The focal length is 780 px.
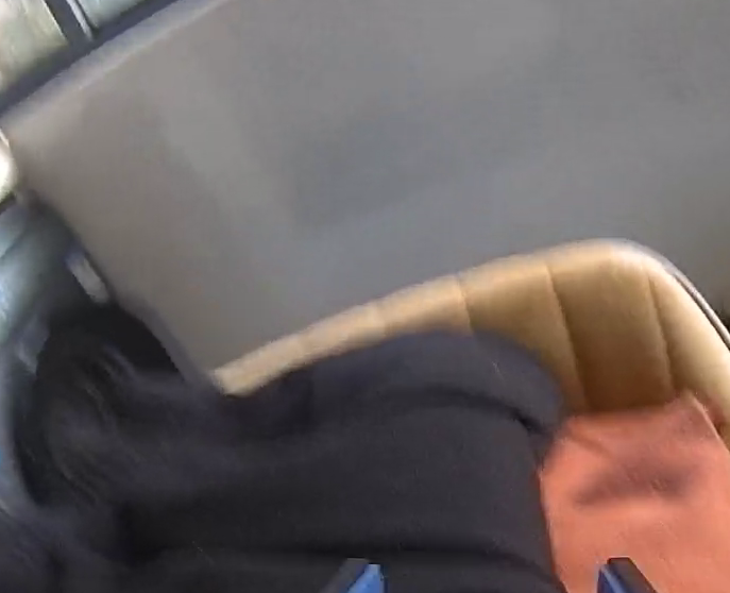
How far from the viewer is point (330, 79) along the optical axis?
135.2 centimetres

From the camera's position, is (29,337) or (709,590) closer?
(709,590)

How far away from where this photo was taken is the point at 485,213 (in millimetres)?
1452

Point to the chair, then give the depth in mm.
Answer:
(591,295), 463 mm

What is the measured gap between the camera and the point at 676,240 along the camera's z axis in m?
1.44

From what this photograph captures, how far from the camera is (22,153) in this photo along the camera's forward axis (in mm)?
1486

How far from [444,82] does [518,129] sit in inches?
6.02

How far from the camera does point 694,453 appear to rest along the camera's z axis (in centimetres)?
33.0

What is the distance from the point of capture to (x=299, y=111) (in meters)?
1.39

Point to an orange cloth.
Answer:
[665,529]

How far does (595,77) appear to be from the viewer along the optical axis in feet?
4.24

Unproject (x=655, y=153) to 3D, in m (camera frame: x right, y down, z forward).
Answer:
(0.511, -0.265, 1.350)

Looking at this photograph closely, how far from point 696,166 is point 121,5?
1.16 metres

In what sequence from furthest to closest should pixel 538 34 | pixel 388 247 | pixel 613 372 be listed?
pixel 388 247, pixel 538 34, pixel 613 372

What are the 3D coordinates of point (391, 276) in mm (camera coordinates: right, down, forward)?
(51, -38, 1544)

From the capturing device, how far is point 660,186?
138.3 centimetres

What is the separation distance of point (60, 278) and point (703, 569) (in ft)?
4.61

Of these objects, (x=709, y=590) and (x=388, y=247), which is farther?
(x=388, y=247)

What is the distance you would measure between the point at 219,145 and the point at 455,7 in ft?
1.61
